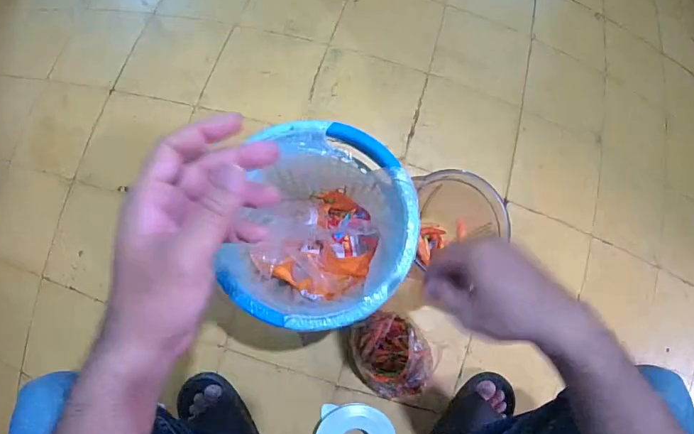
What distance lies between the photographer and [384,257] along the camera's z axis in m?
0.50

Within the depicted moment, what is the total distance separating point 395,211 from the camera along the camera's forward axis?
509mm

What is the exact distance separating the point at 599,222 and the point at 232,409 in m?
0.75

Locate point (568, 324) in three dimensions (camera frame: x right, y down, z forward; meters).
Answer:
(0.163, 0.073, 0.284)

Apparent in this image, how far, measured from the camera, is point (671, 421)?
0.25 m

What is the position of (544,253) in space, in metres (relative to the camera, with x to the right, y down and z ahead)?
(0.356, 0.056, 0.733)

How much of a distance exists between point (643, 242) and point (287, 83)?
78.3cm

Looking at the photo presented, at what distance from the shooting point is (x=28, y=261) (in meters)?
0.69

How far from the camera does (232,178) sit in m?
0.22

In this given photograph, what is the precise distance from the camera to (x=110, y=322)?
21.7 centimetres

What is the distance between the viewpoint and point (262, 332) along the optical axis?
692 millimetres

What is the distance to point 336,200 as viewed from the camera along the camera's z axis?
2.194 ft

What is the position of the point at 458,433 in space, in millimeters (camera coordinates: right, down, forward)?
(174, 322, 593)

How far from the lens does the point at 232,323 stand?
2.250 feet
